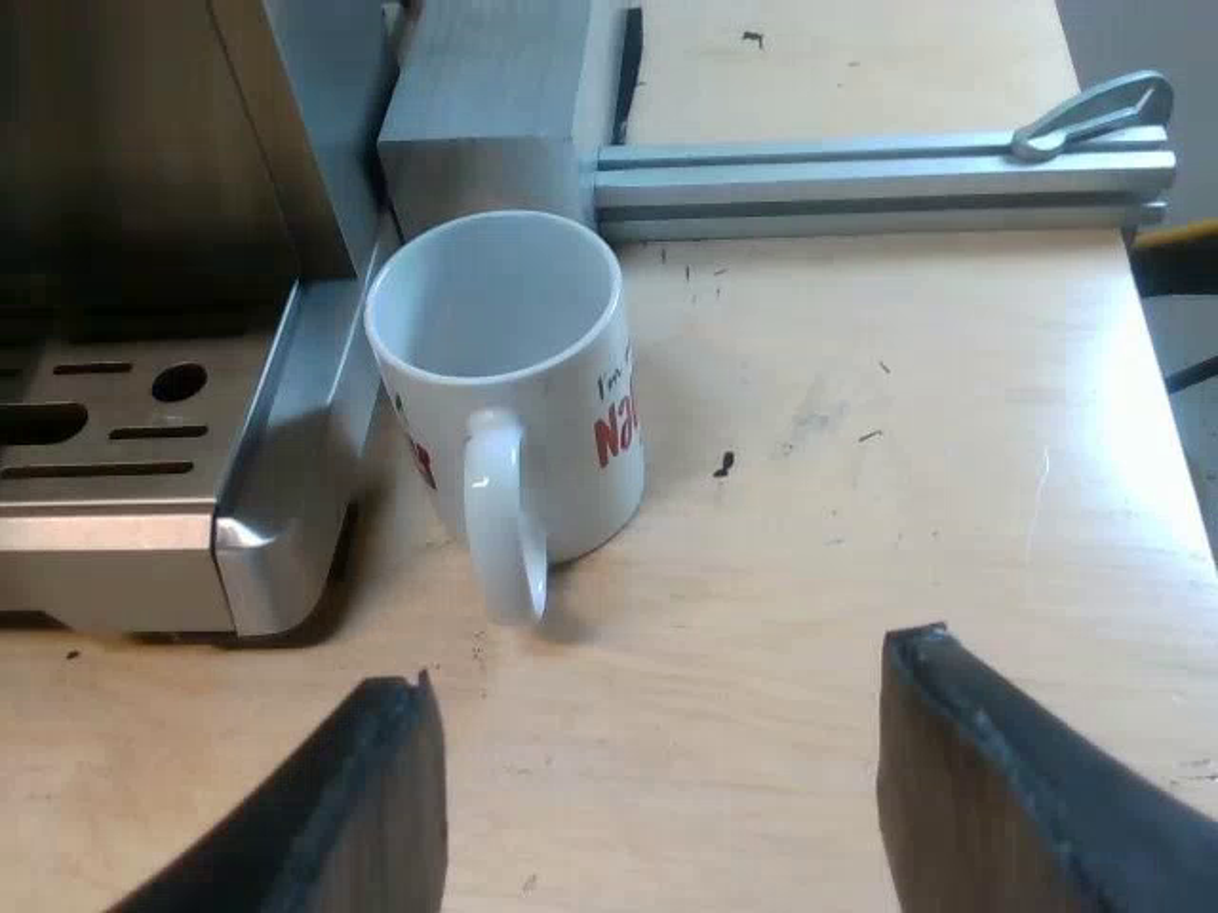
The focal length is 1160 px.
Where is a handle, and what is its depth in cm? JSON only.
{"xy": [505, 533], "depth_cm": 33.3}
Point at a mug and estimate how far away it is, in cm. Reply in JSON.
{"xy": [497, 312], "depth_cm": 40.8}
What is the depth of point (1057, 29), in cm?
59.4
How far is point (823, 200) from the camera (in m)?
0.49
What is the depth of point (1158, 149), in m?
0.48
